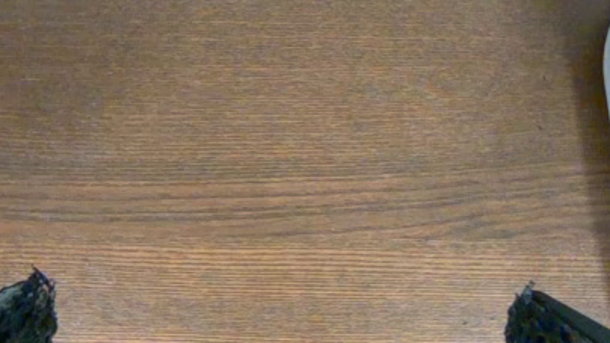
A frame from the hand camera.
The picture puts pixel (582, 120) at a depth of 0.28 meters.
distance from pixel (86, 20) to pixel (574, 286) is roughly 0.31 meters
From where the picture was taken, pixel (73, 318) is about 0.26 meters away.
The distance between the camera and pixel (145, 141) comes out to 0.27 meters.
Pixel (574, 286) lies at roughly 0.27 meters from the camera.
